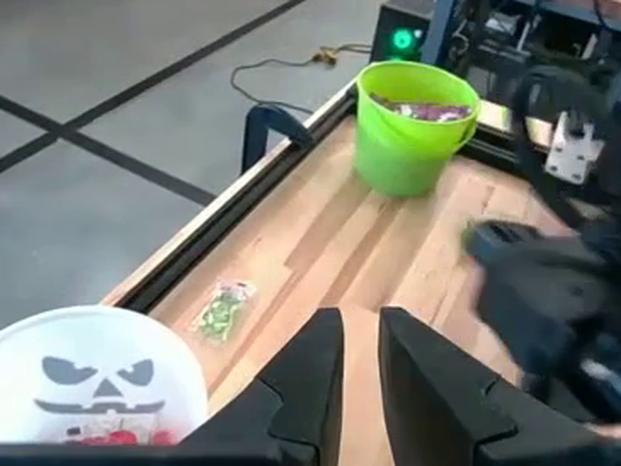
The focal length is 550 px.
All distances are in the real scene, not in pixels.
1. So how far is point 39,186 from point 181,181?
0.48 metres or so.
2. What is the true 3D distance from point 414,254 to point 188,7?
approx 3.10 metres
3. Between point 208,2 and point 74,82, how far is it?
Somewhere around 1.24 metres.
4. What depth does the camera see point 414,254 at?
Point 414,254 sits about 0.61 metres away.
